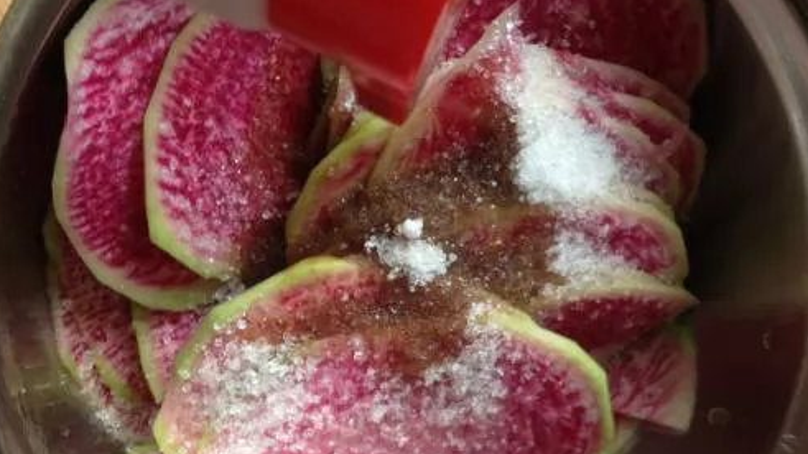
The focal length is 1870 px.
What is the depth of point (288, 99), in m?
0.360
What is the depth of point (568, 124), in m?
0.352
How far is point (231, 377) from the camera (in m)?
0.350
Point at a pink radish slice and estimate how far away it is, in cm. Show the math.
Pixel: (404, 416)
Edge pixels: (160, 440), (608, 407)
Apparent span = √((608 − 160)² + (440 − 407)²) = 449 px
Actual span ≈ 8.5 cm
Depth = focal length × actual span / apparent span = 1870 × 8.5 / 449 = 35.4 cm
